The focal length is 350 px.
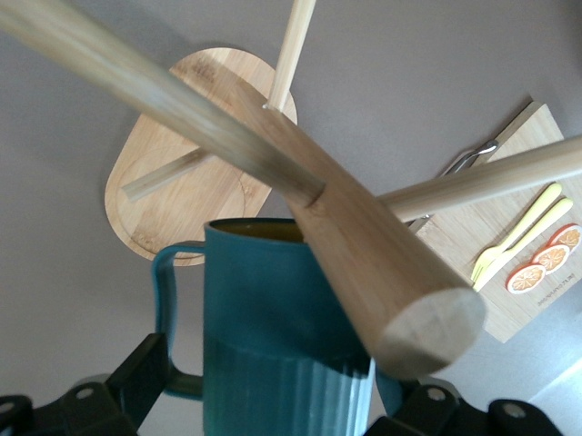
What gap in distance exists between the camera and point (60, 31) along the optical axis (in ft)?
0.219

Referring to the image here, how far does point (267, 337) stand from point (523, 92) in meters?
0.419

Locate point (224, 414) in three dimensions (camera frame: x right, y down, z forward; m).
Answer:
(-0.026, 0.071, 0.128)

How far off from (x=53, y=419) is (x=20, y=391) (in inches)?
16.27

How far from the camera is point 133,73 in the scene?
7.6 centimetres

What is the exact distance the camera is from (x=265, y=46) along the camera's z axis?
0.985ft

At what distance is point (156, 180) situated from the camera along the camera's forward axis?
1.050ft

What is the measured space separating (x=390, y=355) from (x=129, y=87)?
7.8cm

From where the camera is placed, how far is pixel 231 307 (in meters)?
0.122

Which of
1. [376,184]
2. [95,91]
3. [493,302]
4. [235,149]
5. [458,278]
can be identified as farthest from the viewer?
[493,302]

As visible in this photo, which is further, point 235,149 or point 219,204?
point 219,204

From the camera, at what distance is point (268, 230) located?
141mm

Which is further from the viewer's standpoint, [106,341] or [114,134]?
[106,341]

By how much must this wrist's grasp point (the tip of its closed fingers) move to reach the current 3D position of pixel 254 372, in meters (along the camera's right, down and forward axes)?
(-0.003, -0.011, -0.044)

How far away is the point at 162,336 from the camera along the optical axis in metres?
0.144

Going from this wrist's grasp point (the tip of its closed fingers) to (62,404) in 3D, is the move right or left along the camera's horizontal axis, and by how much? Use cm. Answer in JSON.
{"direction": "left", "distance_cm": 5.6}

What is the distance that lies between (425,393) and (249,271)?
66 mm

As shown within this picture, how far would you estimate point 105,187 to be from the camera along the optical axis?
0.317 m

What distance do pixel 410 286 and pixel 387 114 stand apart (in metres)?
0.325

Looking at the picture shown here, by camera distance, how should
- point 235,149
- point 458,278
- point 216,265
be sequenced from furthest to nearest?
point 216,265 → point 235,149 → point 458,278

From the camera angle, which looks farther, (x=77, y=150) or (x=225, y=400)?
(x=77, y=150)

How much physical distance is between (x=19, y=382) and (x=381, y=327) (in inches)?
19.38

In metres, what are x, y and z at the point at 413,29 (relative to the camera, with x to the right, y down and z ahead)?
(0.111, -0.179, 0.325)

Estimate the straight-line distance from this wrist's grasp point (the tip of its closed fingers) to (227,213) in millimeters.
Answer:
210

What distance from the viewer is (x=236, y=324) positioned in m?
0.121

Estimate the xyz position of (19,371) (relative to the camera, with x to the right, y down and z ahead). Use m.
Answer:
(-0.305, 0.167, 0.389)

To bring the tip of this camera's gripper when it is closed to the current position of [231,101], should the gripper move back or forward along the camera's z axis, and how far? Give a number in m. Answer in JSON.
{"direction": "forward", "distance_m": 0.135}
